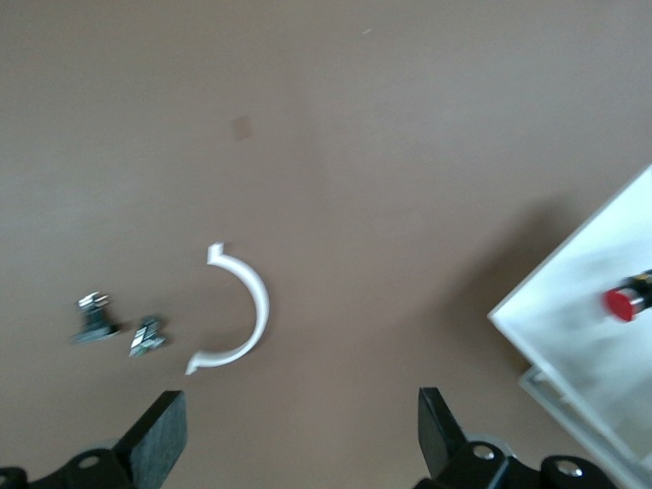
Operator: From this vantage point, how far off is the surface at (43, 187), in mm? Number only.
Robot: 546
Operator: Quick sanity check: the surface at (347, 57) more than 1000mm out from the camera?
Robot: no
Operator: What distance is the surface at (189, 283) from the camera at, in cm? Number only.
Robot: 57.5
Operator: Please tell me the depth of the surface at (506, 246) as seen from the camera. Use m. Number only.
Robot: 0.586
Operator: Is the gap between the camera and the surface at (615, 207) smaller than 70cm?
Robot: yes
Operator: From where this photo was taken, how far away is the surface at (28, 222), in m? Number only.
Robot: 0.552
